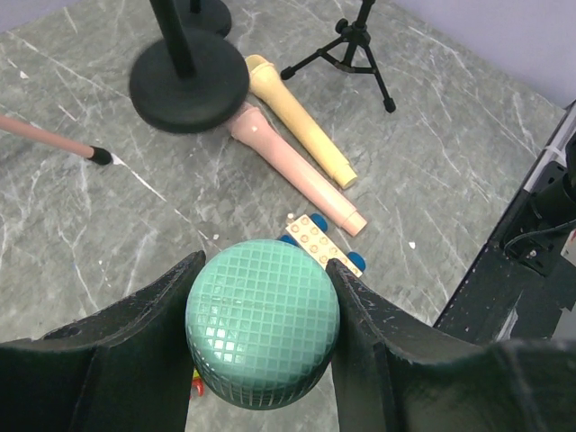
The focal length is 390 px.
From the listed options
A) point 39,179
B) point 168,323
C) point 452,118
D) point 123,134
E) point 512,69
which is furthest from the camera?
point 512,69

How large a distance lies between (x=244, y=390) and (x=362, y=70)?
580 millimetres

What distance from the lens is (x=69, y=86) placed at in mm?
526

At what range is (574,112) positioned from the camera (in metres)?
0.676

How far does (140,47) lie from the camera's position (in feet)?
1.913

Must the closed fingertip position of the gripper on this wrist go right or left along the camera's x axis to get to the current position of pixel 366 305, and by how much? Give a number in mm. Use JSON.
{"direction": "right", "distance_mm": 27}

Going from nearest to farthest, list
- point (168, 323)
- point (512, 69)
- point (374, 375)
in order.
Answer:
point (374, 375), point (168, 323), point (512, 69)

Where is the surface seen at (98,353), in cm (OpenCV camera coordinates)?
(-2.9, 2.1, 5.8)

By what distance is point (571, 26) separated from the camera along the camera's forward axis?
635mm

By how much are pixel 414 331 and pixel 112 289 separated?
395mm

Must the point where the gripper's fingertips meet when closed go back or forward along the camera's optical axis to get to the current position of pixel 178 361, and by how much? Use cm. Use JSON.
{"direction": "back", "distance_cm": 5.0}

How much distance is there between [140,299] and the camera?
97mm

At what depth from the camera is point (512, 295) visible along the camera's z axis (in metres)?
0.478

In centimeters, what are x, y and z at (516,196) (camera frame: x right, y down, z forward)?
(33.1, -2.8, 56.4)

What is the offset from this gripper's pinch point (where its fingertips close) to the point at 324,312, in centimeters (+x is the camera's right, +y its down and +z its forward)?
(1.7, 0.5, -5.7)

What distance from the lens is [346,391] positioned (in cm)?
9.7

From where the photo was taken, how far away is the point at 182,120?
0.338m

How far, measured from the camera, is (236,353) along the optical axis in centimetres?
8.5

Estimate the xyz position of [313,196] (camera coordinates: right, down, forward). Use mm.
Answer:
(32, -24, 481)

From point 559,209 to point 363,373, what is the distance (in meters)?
0.544

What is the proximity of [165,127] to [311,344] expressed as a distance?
0.297 metres

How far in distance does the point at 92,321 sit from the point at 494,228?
21.65 inches

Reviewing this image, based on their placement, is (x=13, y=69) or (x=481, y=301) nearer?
(x=481, y=301)

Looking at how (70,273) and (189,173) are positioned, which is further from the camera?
(189,173)

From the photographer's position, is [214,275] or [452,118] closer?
[214,275]

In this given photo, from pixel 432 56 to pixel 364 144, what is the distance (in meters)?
0.263

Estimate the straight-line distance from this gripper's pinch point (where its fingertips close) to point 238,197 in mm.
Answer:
344
